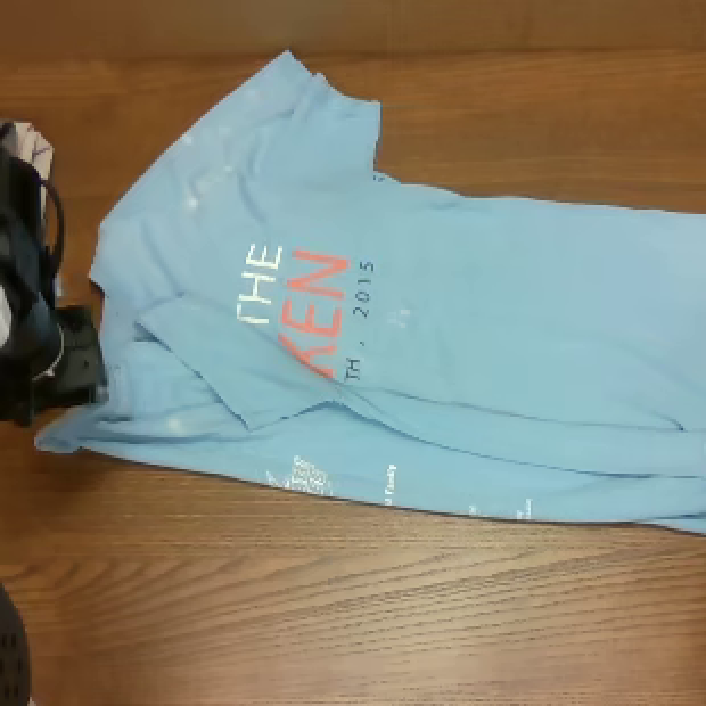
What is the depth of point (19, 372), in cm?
71.4
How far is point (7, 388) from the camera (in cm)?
74.4
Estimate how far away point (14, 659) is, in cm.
50.2
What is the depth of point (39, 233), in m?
0.701
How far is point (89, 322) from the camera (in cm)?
77.3
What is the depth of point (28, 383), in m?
0.734
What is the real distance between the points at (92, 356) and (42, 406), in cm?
5.2
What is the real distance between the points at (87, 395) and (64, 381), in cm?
2.4
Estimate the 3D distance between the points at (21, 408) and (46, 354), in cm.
6.3
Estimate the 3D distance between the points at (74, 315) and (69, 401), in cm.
6.5
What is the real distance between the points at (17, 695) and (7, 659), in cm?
2.0
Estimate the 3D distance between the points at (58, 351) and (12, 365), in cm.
3.6
